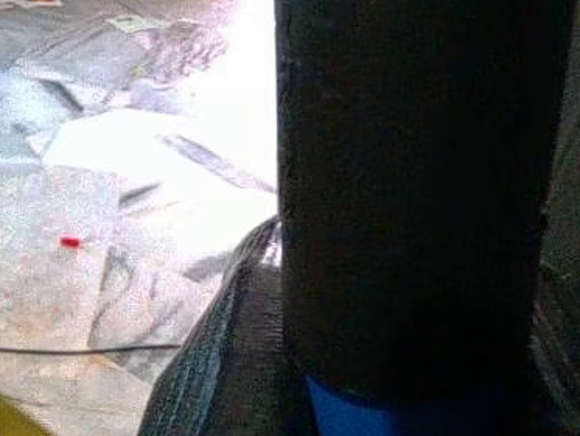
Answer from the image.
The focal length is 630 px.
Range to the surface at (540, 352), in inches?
~2.6 inches
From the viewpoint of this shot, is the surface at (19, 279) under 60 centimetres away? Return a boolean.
false
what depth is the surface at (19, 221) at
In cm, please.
~135.5 centimetres
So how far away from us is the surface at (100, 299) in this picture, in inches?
~47.6 inches
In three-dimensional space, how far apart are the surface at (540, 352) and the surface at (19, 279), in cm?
~128.2 centimetres
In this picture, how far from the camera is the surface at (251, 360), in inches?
~2.5 inches
